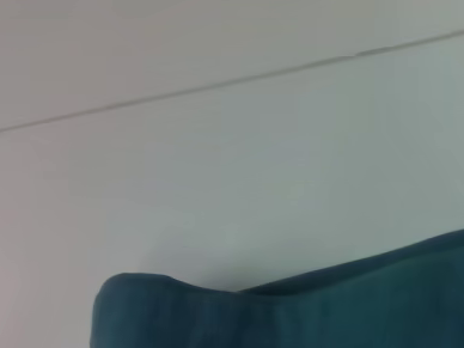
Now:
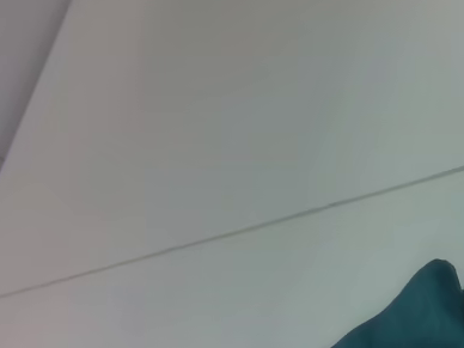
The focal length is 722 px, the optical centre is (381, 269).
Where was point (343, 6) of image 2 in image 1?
out of view
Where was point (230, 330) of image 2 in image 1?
[210, 216]
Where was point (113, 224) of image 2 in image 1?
[40, 68]
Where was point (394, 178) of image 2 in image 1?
[461, 22]
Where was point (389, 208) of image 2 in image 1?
[454, 63]
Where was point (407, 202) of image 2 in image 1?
out of view
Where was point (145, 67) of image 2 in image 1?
out of view
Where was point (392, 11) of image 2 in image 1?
out of view
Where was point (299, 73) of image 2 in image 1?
out of view
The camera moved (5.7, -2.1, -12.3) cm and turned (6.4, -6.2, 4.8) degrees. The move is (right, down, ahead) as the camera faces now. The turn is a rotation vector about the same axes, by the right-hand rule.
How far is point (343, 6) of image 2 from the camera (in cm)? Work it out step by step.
Same point in image 1: out of view, so can't triangulate
Depth by eye ≈ 59.2 cm
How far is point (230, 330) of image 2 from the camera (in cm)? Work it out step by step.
Same point in image 1: (210, 216)
Lens distortion: small
With the camera's turn undone = (210, 216) rotated by (-6.4, 6.2, -4.8) degrees = (290, 308)
Disparity in x = 290 - 230 = 60 px
Pixels from centre = 290 - 381 = -91 px
Depth = (focal length × move right - pixels from centre × move ahead) / disparity = (722 × 5.7 - (-91) × (-12.3)) / 60 = (4115.4 - 1119.3) / 60 = 2996.1 / 60 = 49.9 cm
